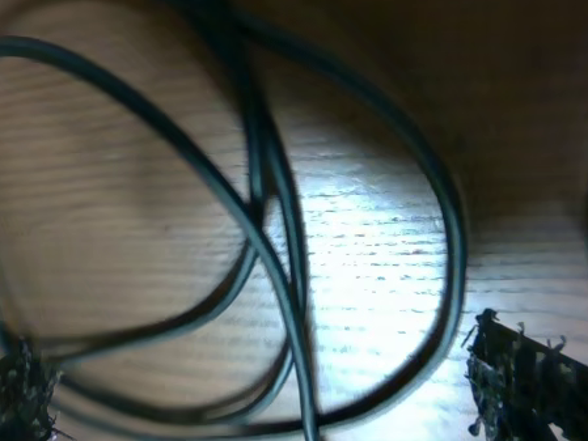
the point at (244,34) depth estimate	10.2 cm.
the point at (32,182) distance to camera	13.0 cm.
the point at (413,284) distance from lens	12.3 cm.
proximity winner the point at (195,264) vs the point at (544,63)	The point at (544,63).
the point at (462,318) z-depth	12.5 cm.
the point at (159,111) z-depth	11.4 cm.
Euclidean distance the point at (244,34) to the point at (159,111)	3.1 cm.
